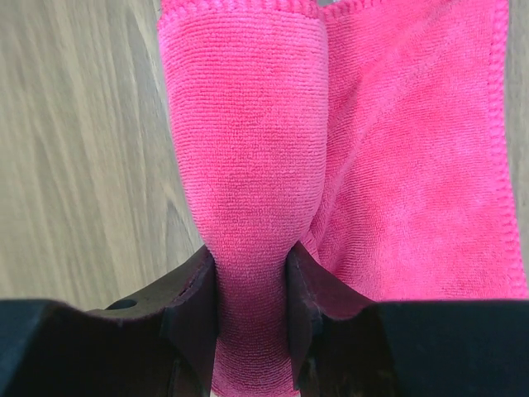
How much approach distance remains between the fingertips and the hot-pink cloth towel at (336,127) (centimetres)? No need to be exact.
4 centimetres
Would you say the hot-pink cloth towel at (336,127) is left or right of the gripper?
Right
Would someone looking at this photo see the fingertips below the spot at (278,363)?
No
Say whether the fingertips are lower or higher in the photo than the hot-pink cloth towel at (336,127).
Lower
